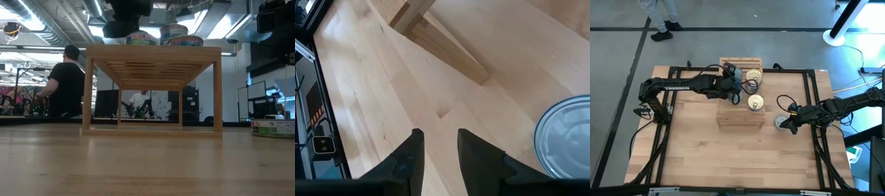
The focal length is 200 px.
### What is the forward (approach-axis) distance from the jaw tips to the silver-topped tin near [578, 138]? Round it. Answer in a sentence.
The fingertips would draw level with the silver-topped tin near [578, 138] after a forward move of 0.05 m.

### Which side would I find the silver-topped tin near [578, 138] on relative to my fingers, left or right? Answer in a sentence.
Compared with the jaws, the silver-topped tin near [578, 138] is off to the right.

